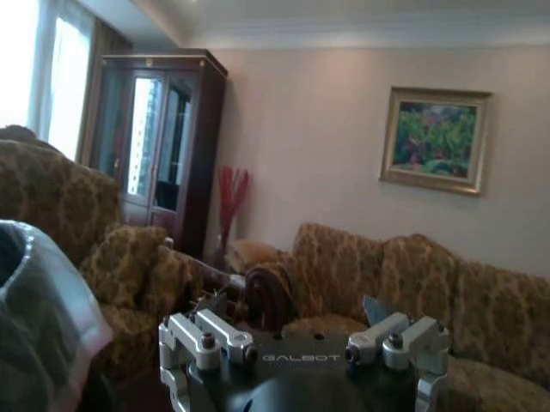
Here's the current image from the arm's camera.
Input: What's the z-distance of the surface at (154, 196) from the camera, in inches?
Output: 121.1
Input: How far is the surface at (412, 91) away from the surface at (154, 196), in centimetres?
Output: 273.3
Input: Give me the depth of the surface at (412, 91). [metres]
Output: 2.546
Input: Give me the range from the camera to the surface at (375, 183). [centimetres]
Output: 263.3
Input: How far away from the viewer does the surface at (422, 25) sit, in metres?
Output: 2.573
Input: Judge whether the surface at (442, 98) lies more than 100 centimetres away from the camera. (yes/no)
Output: Yes
